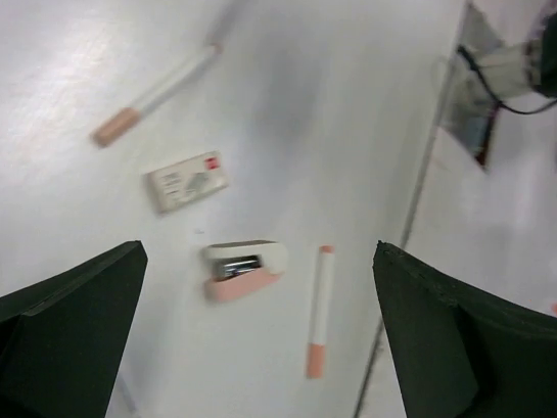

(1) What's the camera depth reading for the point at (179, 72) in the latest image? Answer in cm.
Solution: 30.3
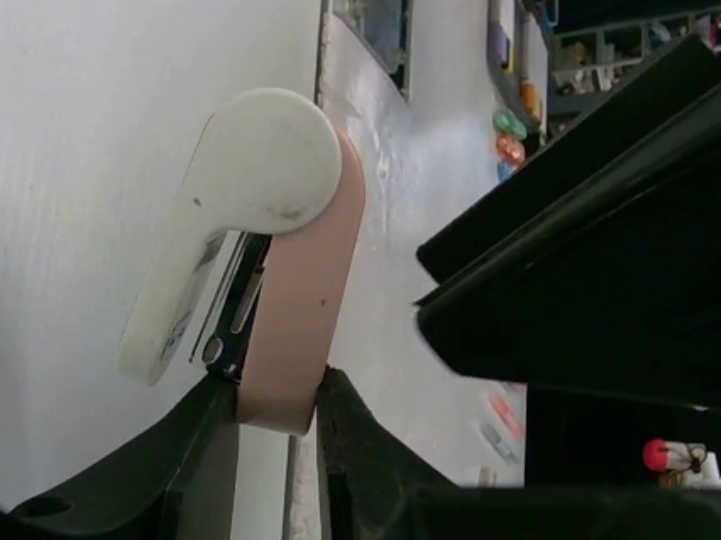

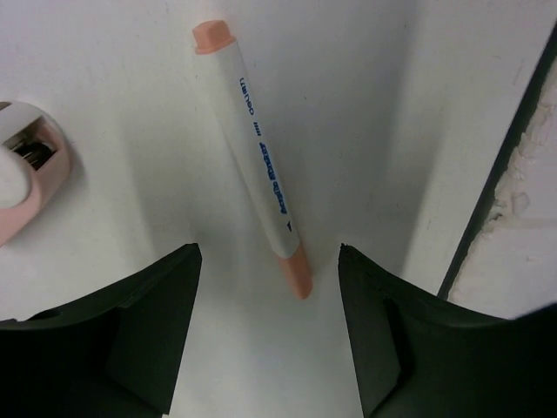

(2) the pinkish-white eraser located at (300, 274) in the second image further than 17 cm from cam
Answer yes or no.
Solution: No.
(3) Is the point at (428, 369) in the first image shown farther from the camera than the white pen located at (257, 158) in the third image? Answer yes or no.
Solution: No.
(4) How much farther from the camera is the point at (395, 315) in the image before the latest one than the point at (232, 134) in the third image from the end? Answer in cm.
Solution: 11.9
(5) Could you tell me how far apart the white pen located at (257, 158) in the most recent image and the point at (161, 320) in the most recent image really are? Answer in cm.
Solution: 6.5
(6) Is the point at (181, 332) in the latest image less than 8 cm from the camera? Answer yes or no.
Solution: No.
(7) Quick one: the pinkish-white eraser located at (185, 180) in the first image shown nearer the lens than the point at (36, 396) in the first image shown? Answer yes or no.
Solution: No.
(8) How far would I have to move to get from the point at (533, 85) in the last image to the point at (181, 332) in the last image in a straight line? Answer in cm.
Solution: 15.4
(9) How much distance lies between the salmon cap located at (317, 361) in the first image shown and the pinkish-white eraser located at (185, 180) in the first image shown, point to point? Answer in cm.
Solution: 21.3
